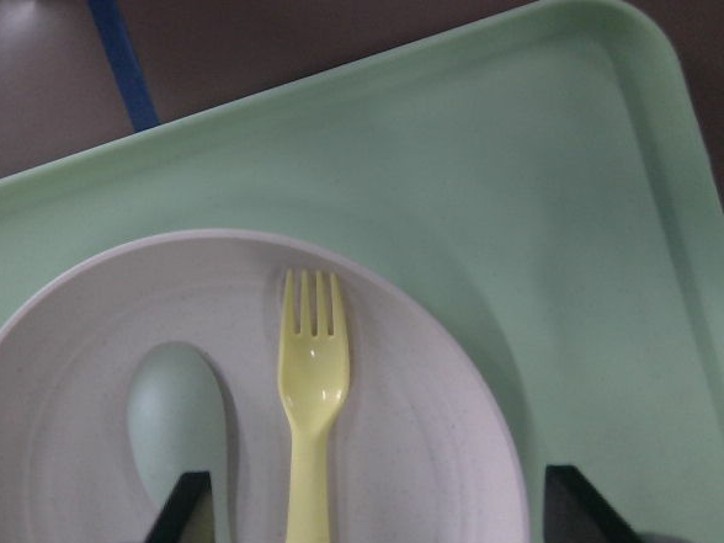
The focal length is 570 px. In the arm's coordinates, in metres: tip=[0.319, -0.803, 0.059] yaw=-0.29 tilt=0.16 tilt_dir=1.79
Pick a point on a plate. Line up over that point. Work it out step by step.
Plate: pixel (43, 490)
Where the gripper would land: (377, 441)
Error right in the picture ≈ -0.123 m
Error up in the picture ≈ -0.016 m
Picture right, in the arm's axes = (cos(yaw), sin(yaw)) = (cos(-0.29), sin(-0.29)) = (0.958, -0.286)
Picture up, in the arm's axes = (-sin(yaw), cos(yaw)) = (0.286, 0.958)
Move = error right · picture right + error up · picture up = -0.123 · (0.958, -0.286) + (-0.016) · (0.286, 0.958) = (-0.122, 0.020) m
Target = tip + move = (0.319, -0.803) + (-0.122, 0.020) = (0.197, -0.783) m
Distance to move = √((-0.122)² + 0.020²) = 0.124 m
Lined up already (within 0.02 m)? 0.124 ≥ 0.02, so no
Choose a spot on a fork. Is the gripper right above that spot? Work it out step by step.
Fork: pixel (314, 352)
Where the gripper would land: (377, 441)
Error right in the picture ≈ -0.020 m
Error up in the picture ≈ 0.034 m
Picture right, in the arm's axes = (cos(yaw), sin(yaw)) = (cos(-0.29), sin(-0.29)) = (0.958, -0.286)
Picture up, in the arm's axes = (-sin(yaw), cos(yaw)) = (0.286, 0.958)
Move = error right · picture right + error up · picture up = -0.020 · (0.958, -0.286) + 0.034 · (0.286, 0.958) = (-0.009, 0.038) m
Target = tip + move = (0.319, -0.803) + (-0.009, 0.038) = (0.310, -0.765) m
Distance to move = √((-0.009)² + 0.038²) = 0.039 m
Lined up (within 0.02 m)? 0.039 ≥ 0.02, so no
